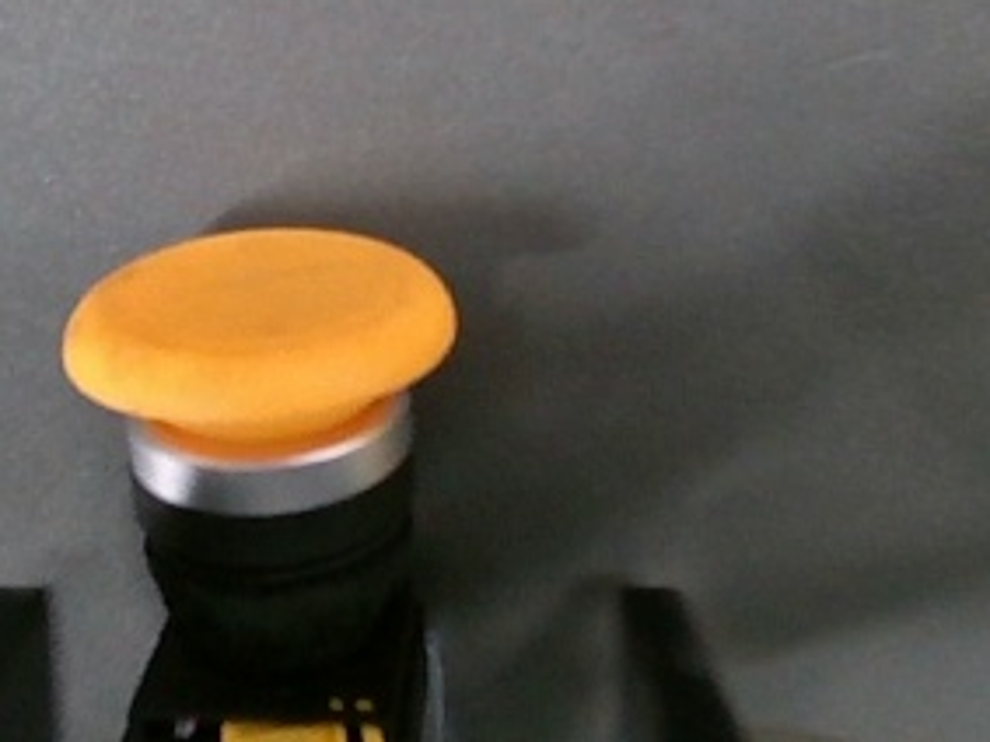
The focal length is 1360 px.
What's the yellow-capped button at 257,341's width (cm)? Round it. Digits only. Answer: 4
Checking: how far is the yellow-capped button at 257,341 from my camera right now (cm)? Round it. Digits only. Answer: 13
